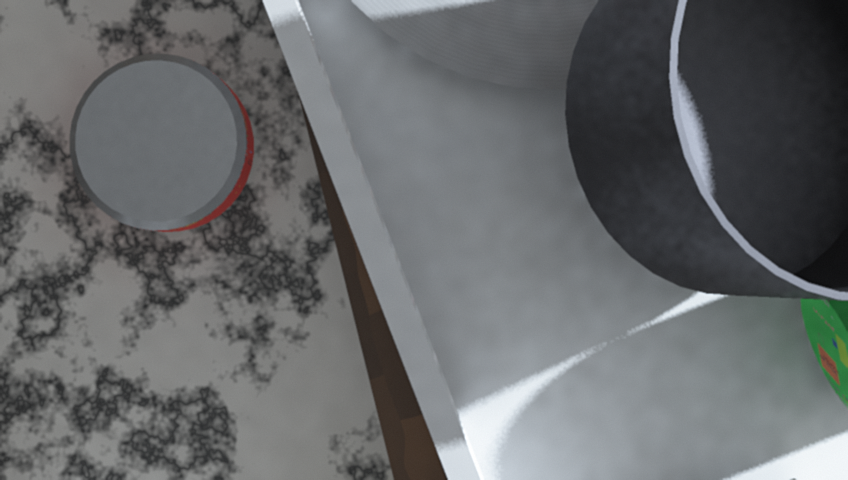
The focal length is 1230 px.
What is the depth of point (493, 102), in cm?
61.7
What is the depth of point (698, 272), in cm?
51.5
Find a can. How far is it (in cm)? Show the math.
Pixel: (161, 143)
Edge pixels: (74, 114), (249, 172)
Size in the image = sqrt((249 - 74)^2 + (172 - 114)^2) = 184 px
Real size ≈ 8.7 cm
Depth = focal length * real size / size in the image = 1230 * 8.7 / 184 = 58.2 cm
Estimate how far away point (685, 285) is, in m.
0.55
